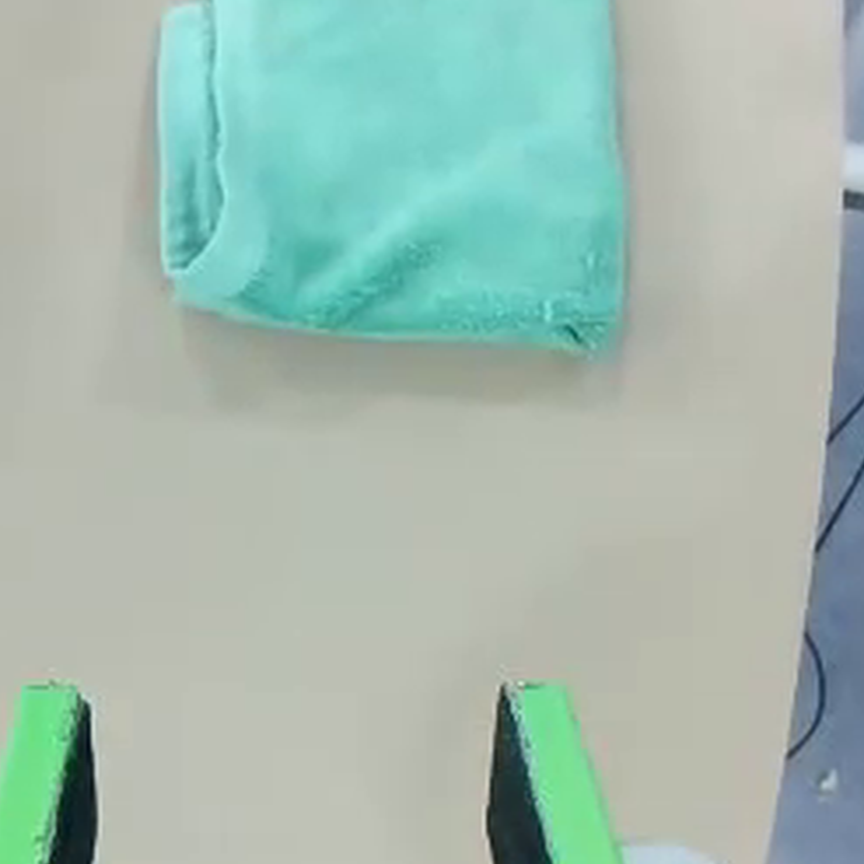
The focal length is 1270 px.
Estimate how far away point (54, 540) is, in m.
0.477
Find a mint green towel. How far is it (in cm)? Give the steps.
Position in the image: (390, 82)
Opposite edges: (159, 118), (613, 118)
Size in the image = 613 − 159 = 454 px
Real size ≈ 17.5 cm
Distance from the camera = focal length × real size ÷ size in the image = 1270 × 17.5 ÷ 454 = 49.0 cm
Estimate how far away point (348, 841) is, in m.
0.452
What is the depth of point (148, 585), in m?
0.472
